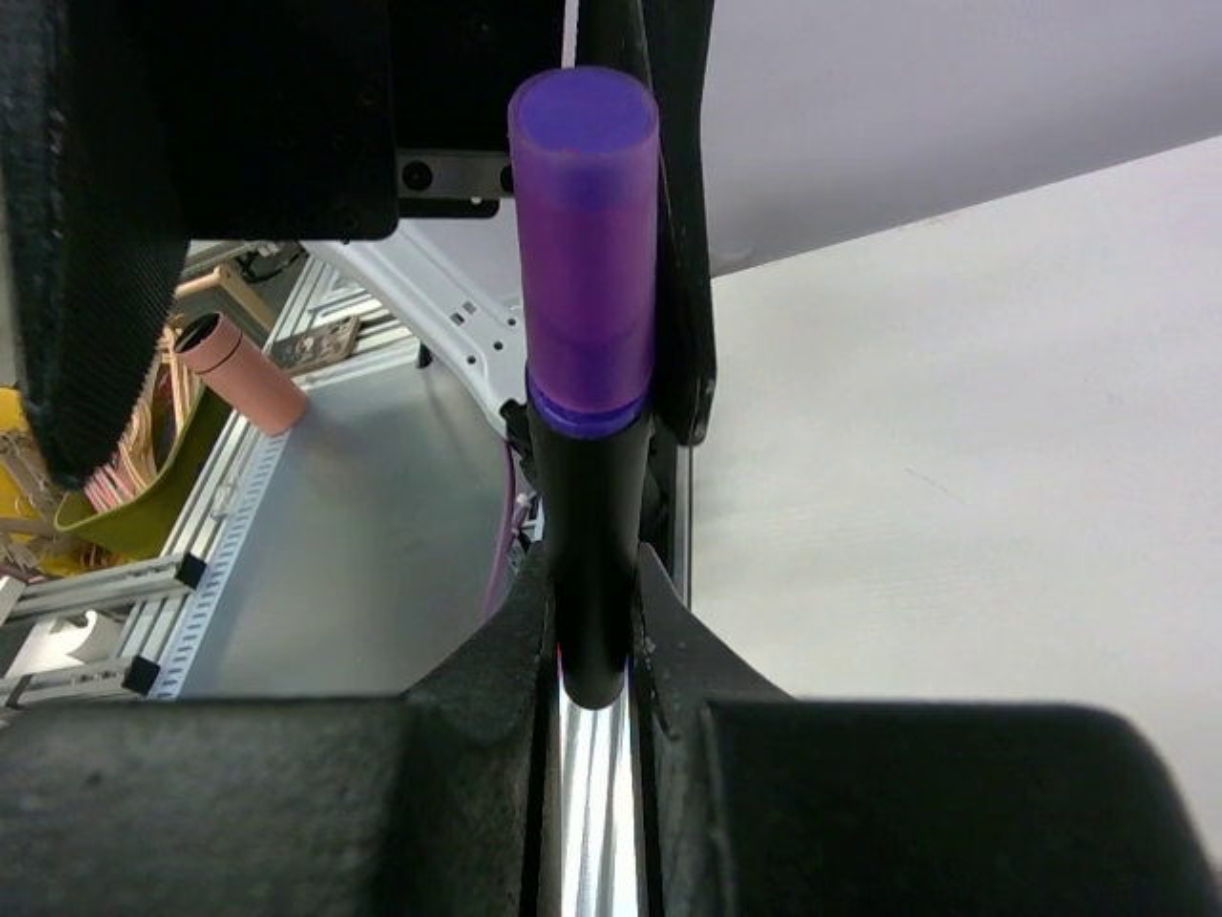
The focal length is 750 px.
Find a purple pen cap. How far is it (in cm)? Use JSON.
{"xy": [583, 123], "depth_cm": 6.8}
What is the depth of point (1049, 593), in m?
0.412
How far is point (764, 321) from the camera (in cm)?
63.5
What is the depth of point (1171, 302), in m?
0.488
